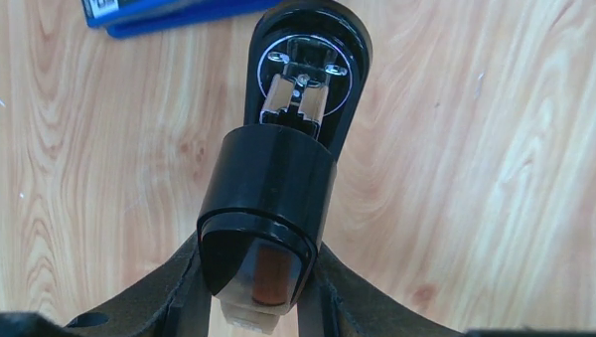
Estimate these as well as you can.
Q1. How far is pixel (62, 276) from where the picture was taken (cm)? Return JSON.
A1. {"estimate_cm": 29.7}

Q2. In this picture, how far from the camera is pixel (175, 73) (cm)? Return JSON.
A2. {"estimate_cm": 25.5}

Q3. Depth estimate for pixel (102, 221), please. In cm, please. Return JSON.
A3. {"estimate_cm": 28.3}

Q4. From this vantage point, how far off is pixel (199, 124) (cm)? Return JSON.
A4. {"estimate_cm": 26.2}

Q5. Can you tell me which is farther away, pixel (261, 29) or pixel (100, 224)? Return JSON.
A5. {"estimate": "pixel (100, 224)"}

Q6. Depth to pixel (504, 236), please. In cm, please. Return JSON.
A6. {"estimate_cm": 26.3}

